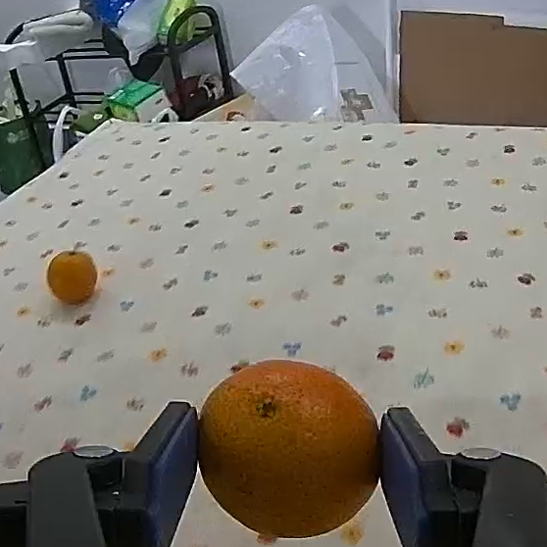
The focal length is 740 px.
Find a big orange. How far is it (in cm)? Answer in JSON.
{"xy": [290, 448], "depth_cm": 11.9}
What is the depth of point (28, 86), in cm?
201.2
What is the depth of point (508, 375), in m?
0.246
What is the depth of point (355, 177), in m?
0.386
